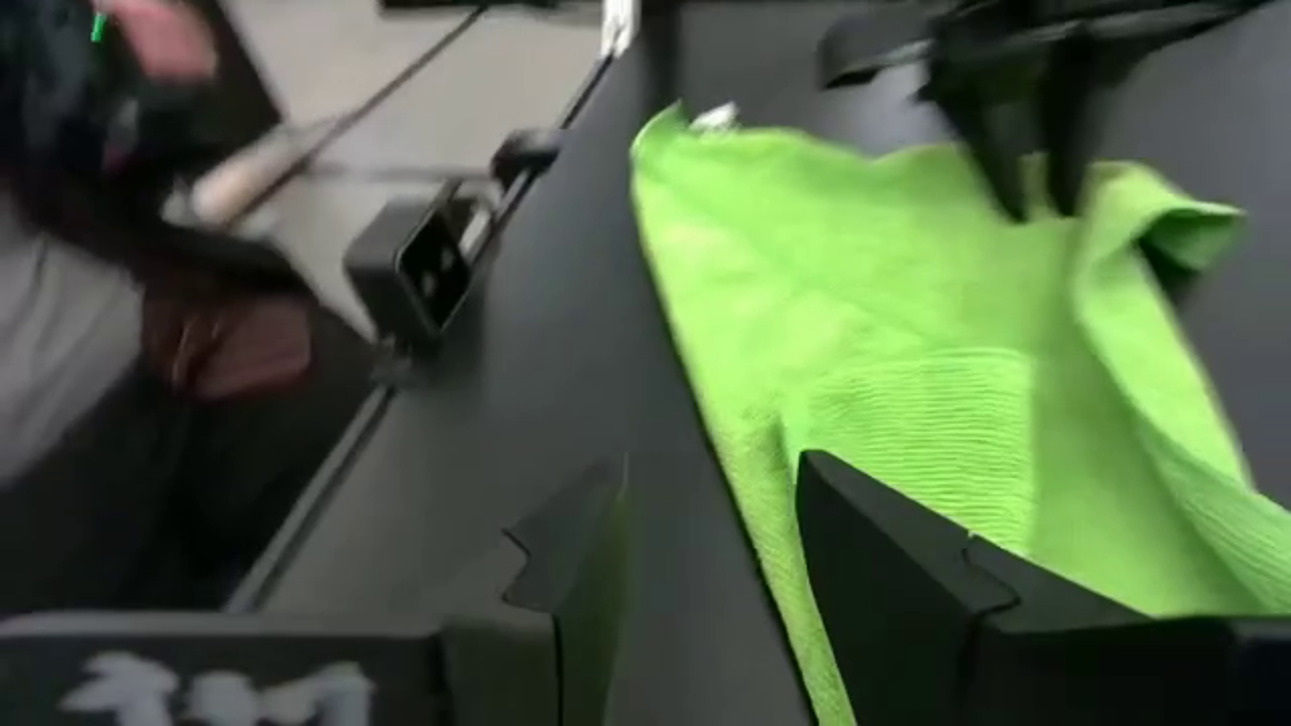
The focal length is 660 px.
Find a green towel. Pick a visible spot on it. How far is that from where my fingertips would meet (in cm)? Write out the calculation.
Where the fingertips would meet: at (713, 477), depth: about 10.9 cm
Green towel: at (916, 335), depth: about 25.6 cm
Forward = object depth - fingertip depth = 25.6 - 10.9 = 14.7 cm
Right of the fingertips: about 9.4 cm
Down from the fingertips: about -3.0 cm
Straight-line distance = sqrt(forward^2 + right^2 + down^2) = sqrt(14.7^2 + 9.4^2 + (-3.0)^2) = 17.7 cm
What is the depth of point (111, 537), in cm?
53.2
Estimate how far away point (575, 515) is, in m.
0.079
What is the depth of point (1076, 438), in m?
0.215
